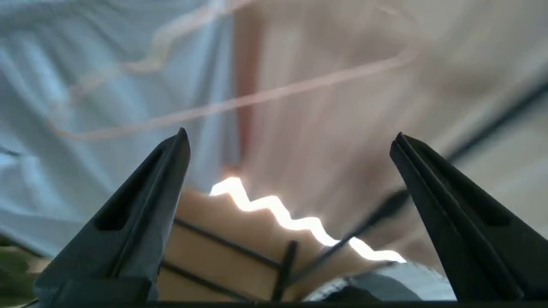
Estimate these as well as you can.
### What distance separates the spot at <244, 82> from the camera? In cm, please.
63.6

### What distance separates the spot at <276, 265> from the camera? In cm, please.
104.3

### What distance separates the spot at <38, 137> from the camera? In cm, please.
41.1

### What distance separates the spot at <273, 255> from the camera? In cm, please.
105.6

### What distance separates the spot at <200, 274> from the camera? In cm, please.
97.5

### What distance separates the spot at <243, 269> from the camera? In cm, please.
101.2

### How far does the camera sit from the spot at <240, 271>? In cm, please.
100.5

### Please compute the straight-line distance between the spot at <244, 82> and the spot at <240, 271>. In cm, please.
69.6

